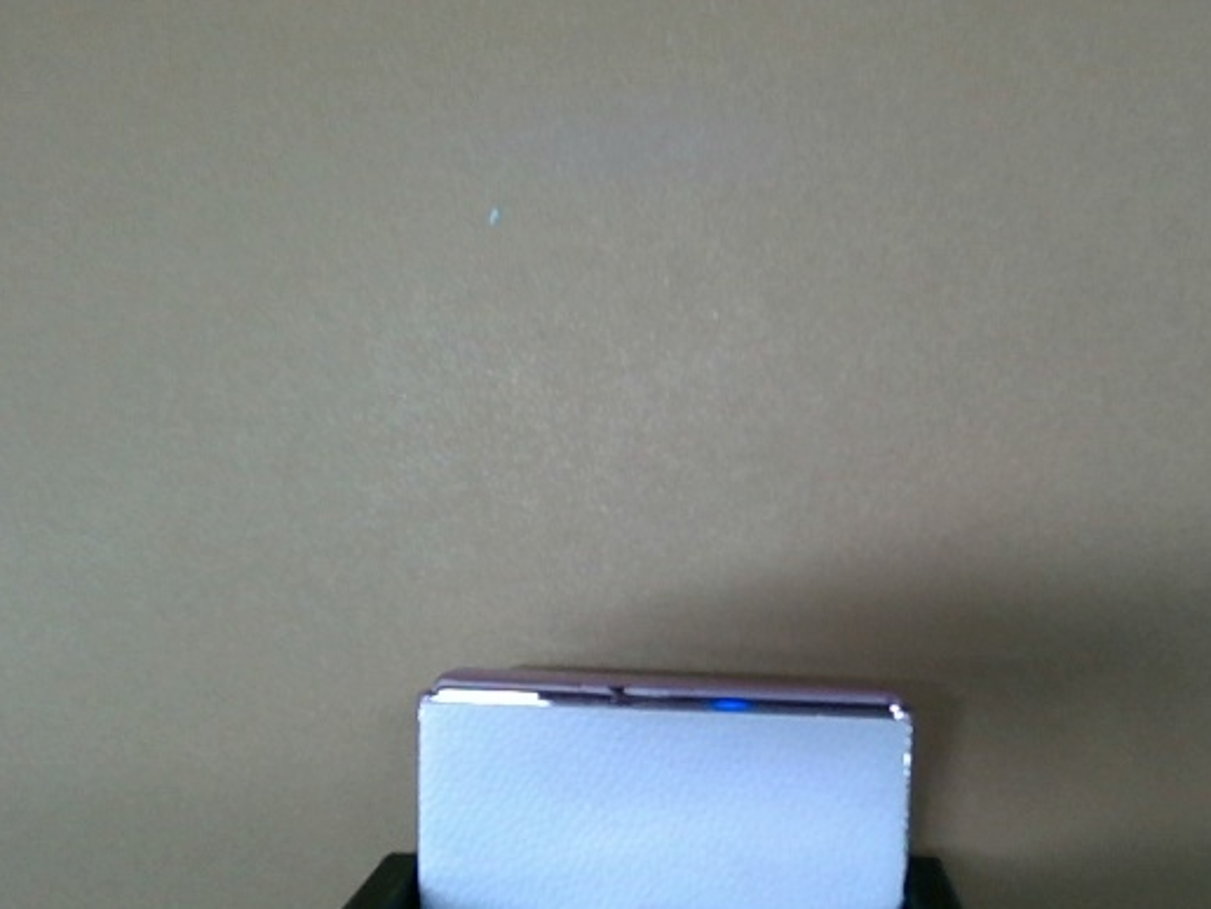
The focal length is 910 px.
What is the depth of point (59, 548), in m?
0.168
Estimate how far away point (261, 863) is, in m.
0.166
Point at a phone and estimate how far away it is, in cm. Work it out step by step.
Position in the image: (665, 860)
Edges: (421, 896), (900, 896)
Span in pixels = 900 - 421 = 479 px
Physical span ≈ 7.2 cm
Distance from the camera = focal length × physical span / span in pixels = 910 × 7.2 / 479 = 13.7 cm
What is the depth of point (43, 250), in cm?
16.7
